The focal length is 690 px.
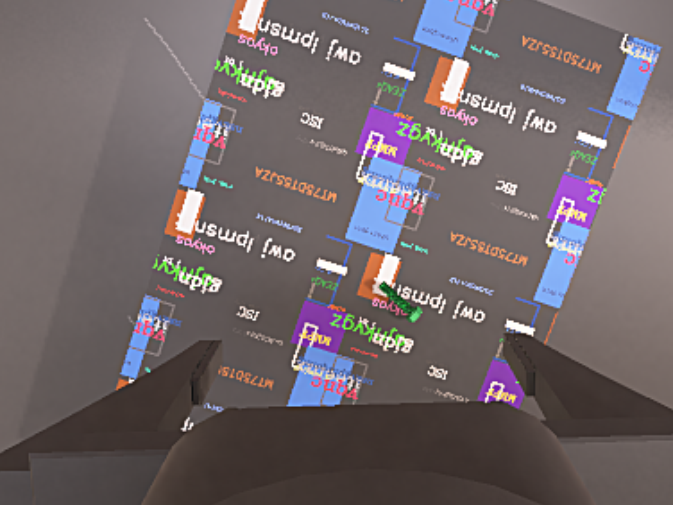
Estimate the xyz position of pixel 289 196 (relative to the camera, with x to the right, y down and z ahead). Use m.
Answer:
(-0.018, -0.023, 0.271)

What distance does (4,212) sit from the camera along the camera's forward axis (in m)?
0.303

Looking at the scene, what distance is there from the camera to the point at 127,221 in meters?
0.304

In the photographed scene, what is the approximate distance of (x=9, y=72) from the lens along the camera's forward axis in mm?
290

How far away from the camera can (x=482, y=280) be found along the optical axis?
27.8 cm

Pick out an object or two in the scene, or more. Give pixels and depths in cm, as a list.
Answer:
- bolt (401, 303): 27.6 cm
- book (383, 178): 26.9 cm

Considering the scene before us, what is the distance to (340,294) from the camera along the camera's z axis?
0.918 ft

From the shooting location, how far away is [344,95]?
0.861ft

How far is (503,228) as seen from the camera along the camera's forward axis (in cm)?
27.3

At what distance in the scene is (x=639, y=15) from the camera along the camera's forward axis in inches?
11.08

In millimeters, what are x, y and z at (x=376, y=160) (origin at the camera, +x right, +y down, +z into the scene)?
(16, -36, 268)
